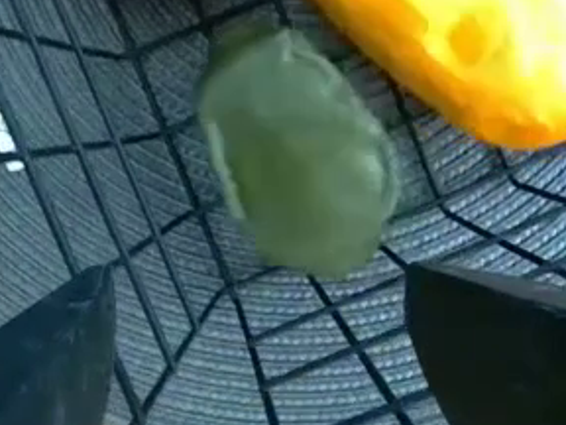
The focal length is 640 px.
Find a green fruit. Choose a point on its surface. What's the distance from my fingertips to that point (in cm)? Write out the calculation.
Where the fingertips would meet: at (266, 290), depth ≈ 10.9 cm
Green fruit: at (301, 162), depth ≈ 17.4 cm
Ahead = object depth - fingertip depth = 17.4 - 10.9 = 6.5 cm
Right of the fingertips ≈ 1.6 cm
Down from the fingertips ≈ -2.4 cm
Straight-line distance = √(ahead² + right² + down²) = √(6.5² + 1.6² + (-2.4)²) = 7.1 cm
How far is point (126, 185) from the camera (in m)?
0.219
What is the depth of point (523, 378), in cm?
7.4
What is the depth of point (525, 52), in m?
0.164
